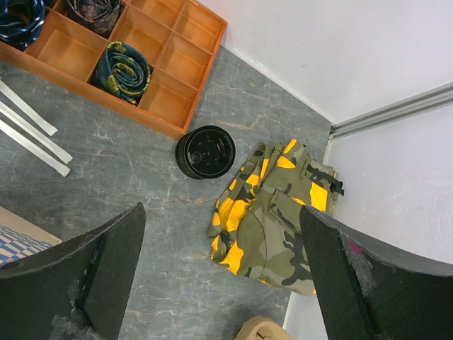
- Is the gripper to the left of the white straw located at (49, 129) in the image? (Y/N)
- N
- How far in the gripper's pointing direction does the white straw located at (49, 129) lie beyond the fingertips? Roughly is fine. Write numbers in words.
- Ten inches
